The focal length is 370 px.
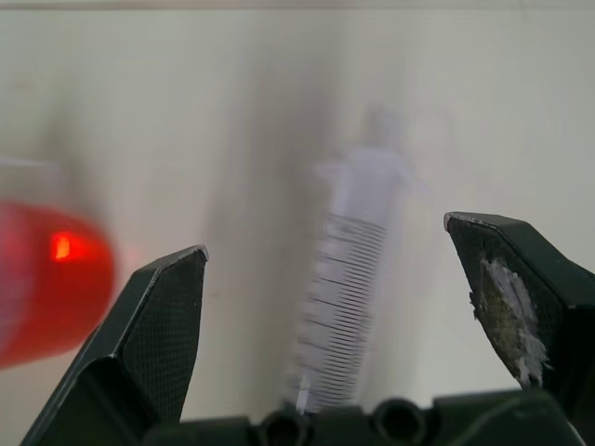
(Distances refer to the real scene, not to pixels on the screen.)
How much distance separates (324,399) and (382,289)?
0.05m

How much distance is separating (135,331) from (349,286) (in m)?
0.10

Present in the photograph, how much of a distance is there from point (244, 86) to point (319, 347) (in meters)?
0.14

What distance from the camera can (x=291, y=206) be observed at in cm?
17.8

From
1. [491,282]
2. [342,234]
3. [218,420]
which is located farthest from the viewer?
[342,234]

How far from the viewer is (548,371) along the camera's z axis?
0.204 feet

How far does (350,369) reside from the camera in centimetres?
14.9

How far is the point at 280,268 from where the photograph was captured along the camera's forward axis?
0.17 meters

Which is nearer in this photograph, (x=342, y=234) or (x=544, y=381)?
(x=544, y=381)

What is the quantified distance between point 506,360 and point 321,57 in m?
0.17

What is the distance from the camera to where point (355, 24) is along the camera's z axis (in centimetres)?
19.4

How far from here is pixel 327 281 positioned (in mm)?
157

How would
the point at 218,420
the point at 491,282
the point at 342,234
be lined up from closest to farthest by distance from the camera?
the point at 218,420, the point at 491,282, the point at 342,234

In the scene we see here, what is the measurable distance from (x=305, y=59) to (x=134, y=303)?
0.17 metres

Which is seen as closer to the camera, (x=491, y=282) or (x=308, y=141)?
(x=491, y=282)

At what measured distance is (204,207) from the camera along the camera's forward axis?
189 mm

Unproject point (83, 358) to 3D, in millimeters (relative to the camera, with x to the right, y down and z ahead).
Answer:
(-34, 22, 59)

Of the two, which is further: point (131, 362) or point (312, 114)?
point (312, 114)

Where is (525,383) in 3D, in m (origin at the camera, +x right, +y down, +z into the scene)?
(0.044, 0.030, 0.069)

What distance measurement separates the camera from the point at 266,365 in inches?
6.32

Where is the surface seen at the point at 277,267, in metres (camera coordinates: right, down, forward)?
(-0.007, 0.021, 0.171)

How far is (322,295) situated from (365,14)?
14.9cm

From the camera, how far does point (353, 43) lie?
0.19 m
